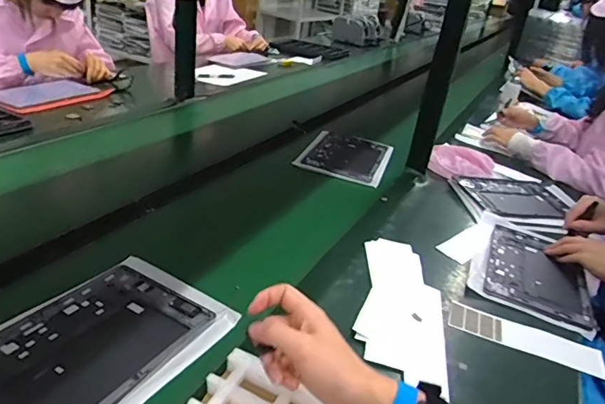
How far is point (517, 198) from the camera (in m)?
1.12
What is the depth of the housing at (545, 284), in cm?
86.2
